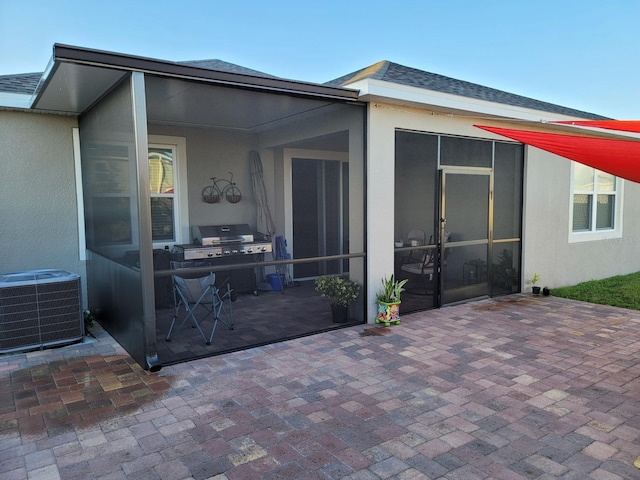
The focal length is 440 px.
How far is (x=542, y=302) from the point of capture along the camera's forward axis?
6289 millimetres

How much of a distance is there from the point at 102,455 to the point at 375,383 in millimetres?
1924

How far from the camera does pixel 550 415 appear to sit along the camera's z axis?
115 inches

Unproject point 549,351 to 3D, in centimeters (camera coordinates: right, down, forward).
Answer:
(218, 106, 420)

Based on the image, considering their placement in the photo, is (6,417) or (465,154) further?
(465,154)

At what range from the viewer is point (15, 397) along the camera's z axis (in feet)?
10.6

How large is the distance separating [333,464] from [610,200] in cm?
835

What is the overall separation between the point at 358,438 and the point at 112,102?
11.5 ft

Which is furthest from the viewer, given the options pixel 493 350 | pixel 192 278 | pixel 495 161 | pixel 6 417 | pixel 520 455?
pixel 495 161

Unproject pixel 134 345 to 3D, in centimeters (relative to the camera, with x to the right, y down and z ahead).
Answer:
(-168, 96, 400)

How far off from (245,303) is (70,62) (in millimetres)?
3834

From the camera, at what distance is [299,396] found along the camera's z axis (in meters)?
3.23

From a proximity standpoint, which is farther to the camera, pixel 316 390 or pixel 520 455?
pixel 316 390

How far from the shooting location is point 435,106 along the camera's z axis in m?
5.26

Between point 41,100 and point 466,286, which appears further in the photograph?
point 466,286

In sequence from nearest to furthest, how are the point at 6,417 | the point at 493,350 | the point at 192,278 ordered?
the point at 6,417, the point at 493,350, the point at 192,278

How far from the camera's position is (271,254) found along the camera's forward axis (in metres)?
7.40

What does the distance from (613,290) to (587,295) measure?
73 centimetres

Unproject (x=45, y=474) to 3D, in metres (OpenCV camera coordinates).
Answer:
(-1.43, 1.22, 2.30)

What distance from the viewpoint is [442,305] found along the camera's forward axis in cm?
589

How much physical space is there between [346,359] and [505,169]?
165 inches

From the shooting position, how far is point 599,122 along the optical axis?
4152mm

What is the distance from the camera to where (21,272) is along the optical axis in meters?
4.56
